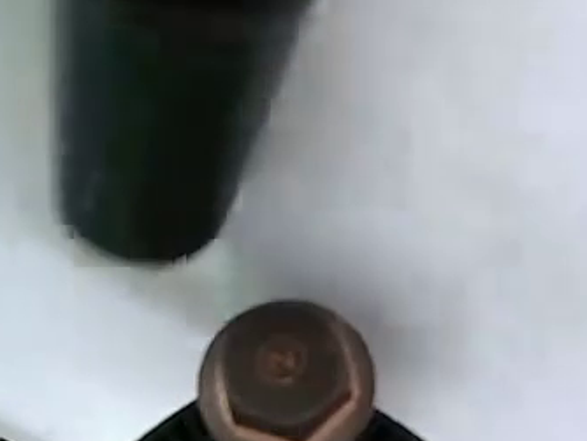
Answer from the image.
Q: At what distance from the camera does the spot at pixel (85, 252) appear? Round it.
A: 0.13 meters
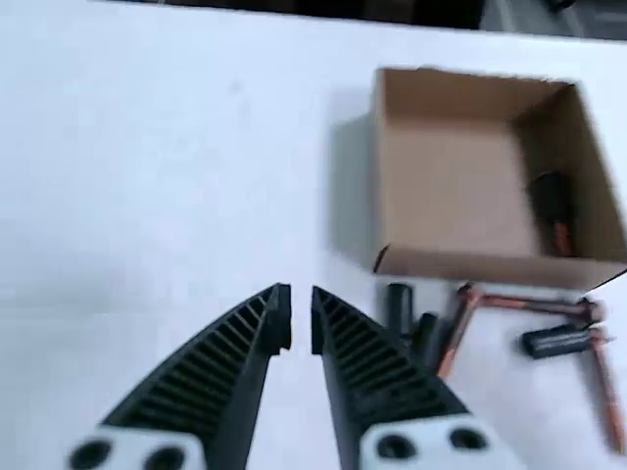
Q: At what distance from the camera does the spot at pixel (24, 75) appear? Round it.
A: 0.39 meters
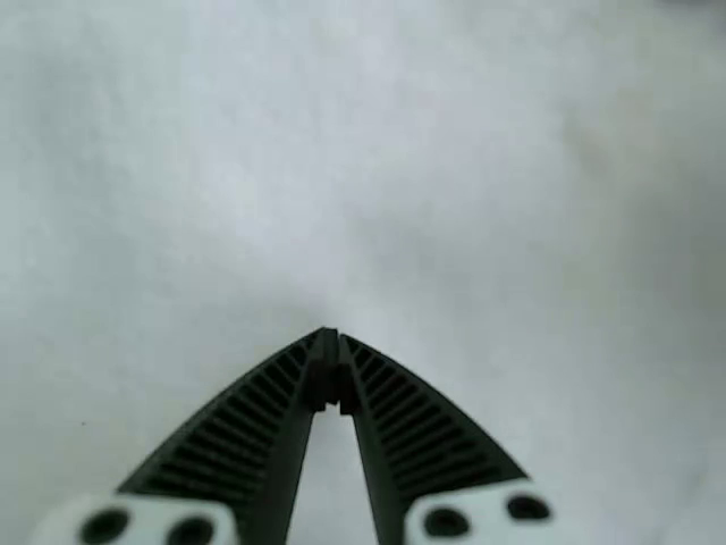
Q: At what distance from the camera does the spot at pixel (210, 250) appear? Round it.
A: 0.14 meters
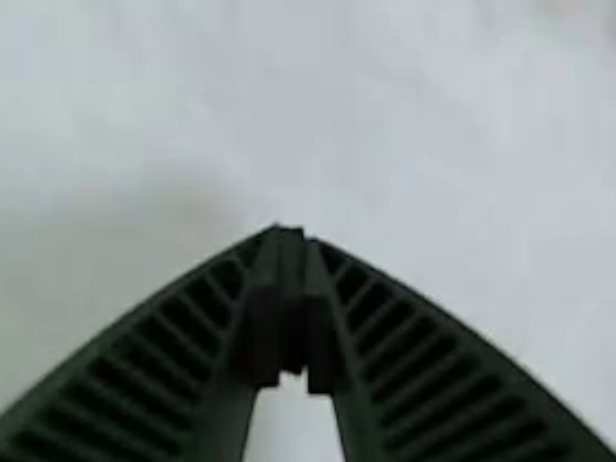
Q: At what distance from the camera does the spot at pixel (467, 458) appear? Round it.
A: 0.09 meters
